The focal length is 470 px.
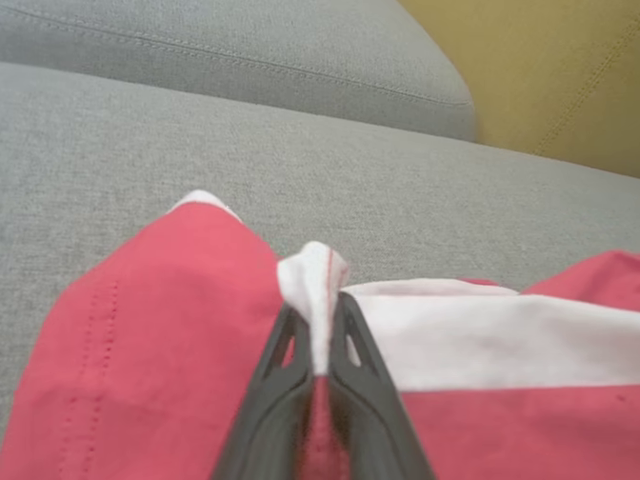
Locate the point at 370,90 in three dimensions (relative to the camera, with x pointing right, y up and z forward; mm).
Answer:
(52, 156, 494)

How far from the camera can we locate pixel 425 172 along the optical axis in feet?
0.954

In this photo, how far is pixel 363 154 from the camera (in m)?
0.283

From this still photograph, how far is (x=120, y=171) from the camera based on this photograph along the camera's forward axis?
196 millimetres

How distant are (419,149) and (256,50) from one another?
0.211 meters

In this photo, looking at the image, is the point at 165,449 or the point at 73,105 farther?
the point at 73,105

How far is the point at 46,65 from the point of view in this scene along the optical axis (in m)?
0.377

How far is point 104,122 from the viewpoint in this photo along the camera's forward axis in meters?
0.223

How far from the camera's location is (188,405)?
10.4cm

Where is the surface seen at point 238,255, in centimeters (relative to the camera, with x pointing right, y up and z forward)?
(-2.2, -0.4, 12.4)

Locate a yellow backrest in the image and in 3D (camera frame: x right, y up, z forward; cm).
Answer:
[613,18], at (30.5, 23.0, 48.6)

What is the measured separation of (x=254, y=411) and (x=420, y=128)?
0.503 m

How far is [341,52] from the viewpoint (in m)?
0.489

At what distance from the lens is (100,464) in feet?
0.308

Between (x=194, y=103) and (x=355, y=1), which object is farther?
(x=355, y=1)

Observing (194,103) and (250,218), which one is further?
(194,103)

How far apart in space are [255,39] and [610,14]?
0.367 metres

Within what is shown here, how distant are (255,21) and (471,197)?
11.78 inches
